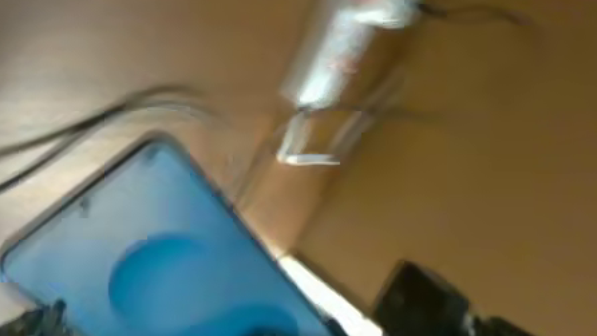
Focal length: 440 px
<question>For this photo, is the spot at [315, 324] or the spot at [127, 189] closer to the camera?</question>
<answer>The spot at [127, 189]</answer>
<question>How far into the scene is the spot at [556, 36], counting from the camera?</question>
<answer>26.7 inches</answer>
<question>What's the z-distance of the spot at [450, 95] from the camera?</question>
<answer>30.3 inches</answer>
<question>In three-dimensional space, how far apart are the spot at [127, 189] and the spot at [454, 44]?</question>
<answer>28.5 inches</answer>
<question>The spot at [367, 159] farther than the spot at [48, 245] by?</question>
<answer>28.5 inches</answer>
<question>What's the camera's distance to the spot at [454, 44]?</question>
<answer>29.8 inches</answer>
